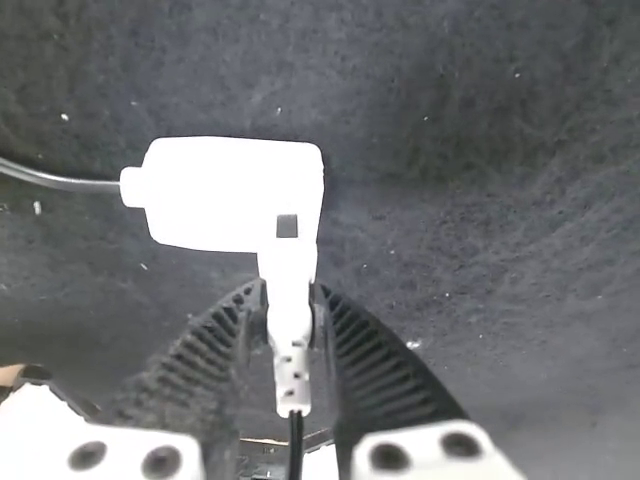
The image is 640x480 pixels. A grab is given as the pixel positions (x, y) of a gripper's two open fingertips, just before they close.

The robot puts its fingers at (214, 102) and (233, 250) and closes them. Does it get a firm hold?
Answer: Yes

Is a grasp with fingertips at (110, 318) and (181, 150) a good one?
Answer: No

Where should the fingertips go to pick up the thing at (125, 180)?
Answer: [[81, 157], [353, 212]]

